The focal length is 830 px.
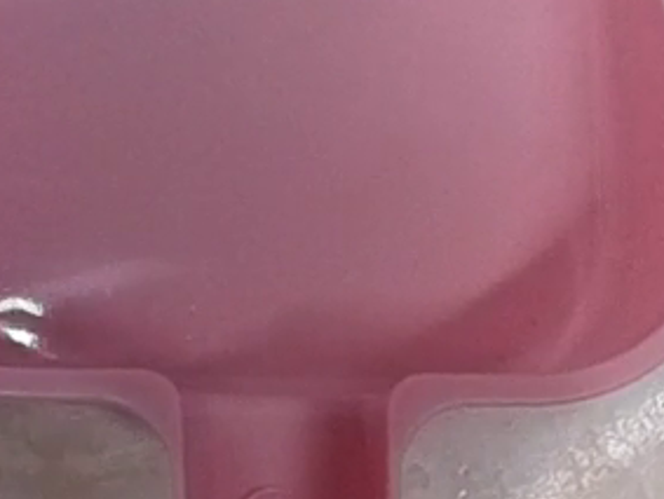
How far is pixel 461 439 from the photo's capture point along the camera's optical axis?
0.18m

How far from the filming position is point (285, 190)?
137 millimetres

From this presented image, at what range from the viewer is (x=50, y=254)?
129mm

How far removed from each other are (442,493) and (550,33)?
0.10m

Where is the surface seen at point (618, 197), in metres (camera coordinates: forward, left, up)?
(0.142, -0.051, 0.009)

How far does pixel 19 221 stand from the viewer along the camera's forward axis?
0.423 feet

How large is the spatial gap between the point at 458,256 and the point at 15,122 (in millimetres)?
78

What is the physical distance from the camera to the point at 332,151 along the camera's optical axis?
140 millimetres

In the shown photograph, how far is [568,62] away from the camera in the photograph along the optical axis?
0.15 m

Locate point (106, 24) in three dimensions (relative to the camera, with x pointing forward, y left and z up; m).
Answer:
(0.138, 0.039, 0.039)

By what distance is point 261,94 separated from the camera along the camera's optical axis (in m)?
0.14

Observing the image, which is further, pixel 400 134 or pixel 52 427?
pixel 52 427

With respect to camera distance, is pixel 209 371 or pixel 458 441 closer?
pixel 209 371

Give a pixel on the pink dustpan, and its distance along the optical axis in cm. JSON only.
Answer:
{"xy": [268, 83], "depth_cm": 14.0}

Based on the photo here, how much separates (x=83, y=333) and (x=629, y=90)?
105 mm

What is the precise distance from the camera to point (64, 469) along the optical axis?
17.4 centimetres
